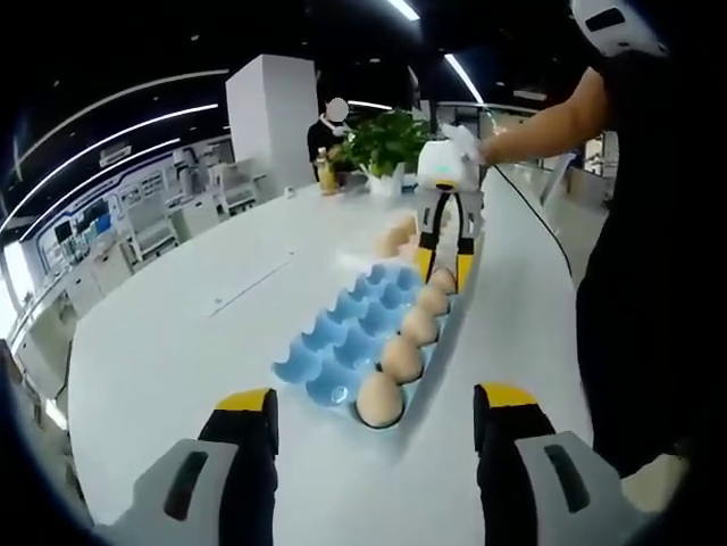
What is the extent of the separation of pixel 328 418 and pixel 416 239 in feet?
1.150

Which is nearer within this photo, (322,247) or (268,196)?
(322,247)

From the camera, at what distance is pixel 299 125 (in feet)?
8.954

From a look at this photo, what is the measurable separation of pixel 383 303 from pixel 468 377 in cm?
13.7

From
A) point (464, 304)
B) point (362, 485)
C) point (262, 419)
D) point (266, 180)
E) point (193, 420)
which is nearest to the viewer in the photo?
point (262, 419)

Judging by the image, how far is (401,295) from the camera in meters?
0.323

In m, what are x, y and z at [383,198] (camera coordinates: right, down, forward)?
(0.046, -0.283, 0.833)

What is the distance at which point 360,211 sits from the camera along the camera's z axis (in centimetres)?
72.9

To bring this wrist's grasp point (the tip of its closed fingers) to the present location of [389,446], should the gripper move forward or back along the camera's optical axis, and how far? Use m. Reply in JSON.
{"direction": "forward", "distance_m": 0.052}

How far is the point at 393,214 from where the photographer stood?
671 mm

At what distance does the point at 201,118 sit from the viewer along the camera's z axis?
3.225 metres

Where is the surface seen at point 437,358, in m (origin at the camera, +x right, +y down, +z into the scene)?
(0.076, 0.092, 0.255)

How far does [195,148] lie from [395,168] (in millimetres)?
5558

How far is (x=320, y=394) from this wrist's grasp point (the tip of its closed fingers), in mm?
107

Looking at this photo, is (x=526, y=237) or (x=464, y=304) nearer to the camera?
(x=464, y=304)

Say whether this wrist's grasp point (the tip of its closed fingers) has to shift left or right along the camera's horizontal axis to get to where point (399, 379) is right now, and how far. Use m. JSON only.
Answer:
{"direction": "right", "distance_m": 0.028}

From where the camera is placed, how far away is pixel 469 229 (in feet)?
0.957

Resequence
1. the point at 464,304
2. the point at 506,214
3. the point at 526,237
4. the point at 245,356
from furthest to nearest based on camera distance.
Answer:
the point at 506,214 → the point at 526,237 → the point at 464,304 → the point at 245,356

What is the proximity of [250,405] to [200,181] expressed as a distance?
350.4cm

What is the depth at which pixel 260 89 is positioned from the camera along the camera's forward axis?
210.0 cm

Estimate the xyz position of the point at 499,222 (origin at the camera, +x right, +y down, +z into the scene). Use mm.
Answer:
(353, -151, 583)

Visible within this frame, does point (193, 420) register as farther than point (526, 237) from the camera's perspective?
No

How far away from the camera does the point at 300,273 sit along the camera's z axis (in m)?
0.437

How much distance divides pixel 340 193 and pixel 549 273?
83.0 centimetres

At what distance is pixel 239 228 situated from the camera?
2.422 feet

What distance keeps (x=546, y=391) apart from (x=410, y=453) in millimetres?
162

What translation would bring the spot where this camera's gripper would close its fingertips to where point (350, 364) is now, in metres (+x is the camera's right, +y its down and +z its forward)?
(-0.018, 0.038, 0.110)
